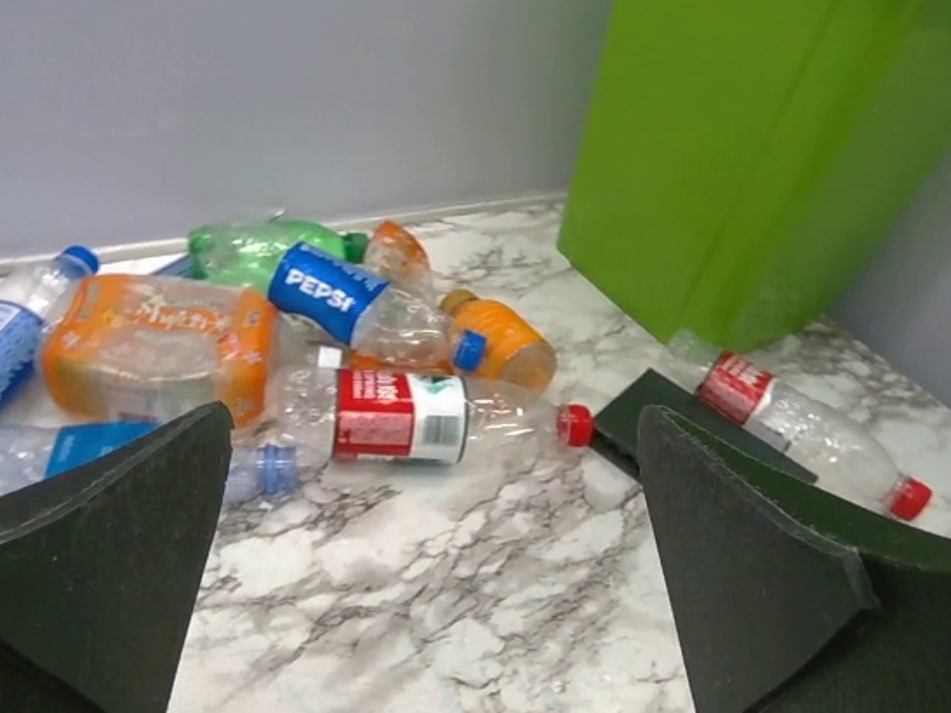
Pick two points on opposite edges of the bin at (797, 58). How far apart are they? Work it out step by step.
Physical size: about 31.3 cm
Opposite edges: (599, 75), (937, 156)
Size in pixels = sqrt((937 - 599)^2 + (156 - 75)^2) = 348 px
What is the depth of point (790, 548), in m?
0.080
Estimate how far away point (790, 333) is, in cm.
72.2
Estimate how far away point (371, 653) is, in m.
0.393
